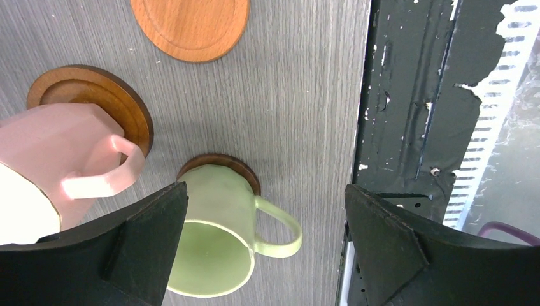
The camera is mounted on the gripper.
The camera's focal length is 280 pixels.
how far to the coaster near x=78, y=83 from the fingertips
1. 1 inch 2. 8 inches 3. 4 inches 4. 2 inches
2.
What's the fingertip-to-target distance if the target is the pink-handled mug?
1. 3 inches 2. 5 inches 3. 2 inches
2.
